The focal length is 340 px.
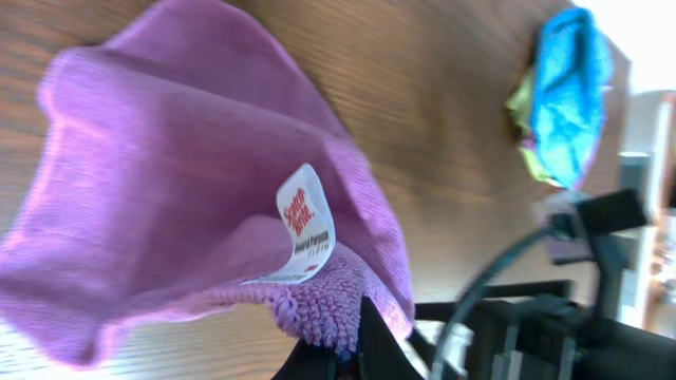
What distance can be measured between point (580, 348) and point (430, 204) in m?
0.233

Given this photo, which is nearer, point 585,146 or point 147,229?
point 147,229

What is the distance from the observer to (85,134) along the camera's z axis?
7.47 inches

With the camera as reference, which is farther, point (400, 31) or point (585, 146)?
point (585, 146)

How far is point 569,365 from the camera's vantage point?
0.162m

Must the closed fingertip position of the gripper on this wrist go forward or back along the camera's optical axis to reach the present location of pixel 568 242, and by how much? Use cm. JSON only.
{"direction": "forward", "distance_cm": 9.1}

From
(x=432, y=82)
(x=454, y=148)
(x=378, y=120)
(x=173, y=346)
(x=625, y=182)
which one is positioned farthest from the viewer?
(x=625, y=182)

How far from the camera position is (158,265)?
0.224 m

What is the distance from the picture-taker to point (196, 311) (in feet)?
0.805

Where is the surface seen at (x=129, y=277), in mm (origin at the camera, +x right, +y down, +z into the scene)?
(-135, 55, 217)

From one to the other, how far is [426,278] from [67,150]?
35.4 cm

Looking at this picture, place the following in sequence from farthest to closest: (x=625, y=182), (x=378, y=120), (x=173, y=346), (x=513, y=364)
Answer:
(x=625, y=182)
(x=378, y=120)
(x=173, y=346)
(x=513, y=364)

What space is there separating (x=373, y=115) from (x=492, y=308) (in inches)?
8.54

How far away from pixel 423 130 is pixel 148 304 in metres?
0.301

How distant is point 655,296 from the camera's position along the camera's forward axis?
96.7cm

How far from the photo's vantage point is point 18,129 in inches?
7.39

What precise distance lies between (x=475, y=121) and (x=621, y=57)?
1.768 feet

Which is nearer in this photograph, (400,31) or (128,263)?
(128,263)

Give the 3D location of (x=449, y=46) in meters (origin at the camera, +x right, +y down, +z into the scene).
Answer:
(0.124, -0.165, 0.391)

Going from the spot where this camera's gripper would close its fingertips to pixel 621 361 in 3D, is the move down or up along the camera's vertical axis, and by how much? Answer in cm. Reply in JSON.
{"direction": "down", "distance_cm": 4.7}

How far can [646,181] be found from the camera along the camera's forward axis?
92.3 cm

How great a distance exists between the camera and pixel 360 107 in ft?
1.067

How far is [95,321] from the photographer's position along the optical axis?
21.2 cm

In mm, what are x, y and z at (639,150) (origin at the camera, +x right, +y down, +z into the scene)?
(774, -104, 880)

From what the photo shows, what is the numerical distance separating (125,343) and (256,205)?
12.6 cm

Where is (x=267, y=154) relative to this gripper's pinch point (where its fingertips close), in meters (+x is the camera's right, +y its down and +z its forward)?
(-0.051, -0.059, 0.146)

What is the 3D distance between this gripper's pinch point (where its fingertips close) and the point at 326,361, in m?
0.030
